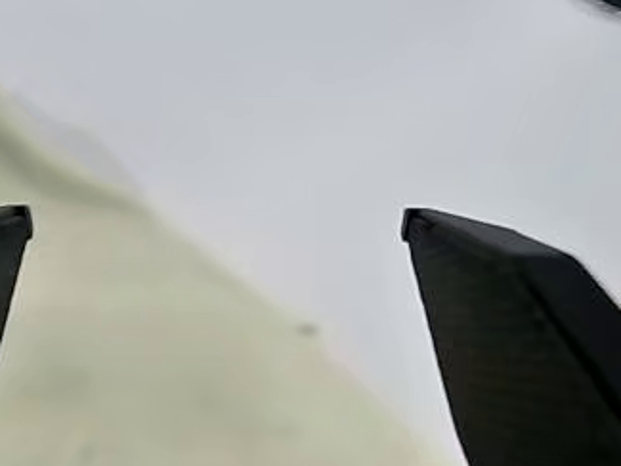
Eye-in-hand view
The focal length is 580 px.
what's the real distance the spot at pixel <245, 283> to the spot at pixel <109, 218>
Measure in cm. 5.5cm
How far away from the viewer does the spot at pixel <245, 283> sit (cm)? 18.5cm
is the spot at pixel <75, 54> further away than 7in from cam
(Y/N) Y
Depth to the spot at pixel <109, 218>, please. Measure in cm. 19.6cm
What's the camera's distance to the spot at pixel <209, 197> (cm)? 20.5cm
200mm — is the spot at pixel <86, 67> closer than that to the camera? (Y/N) N
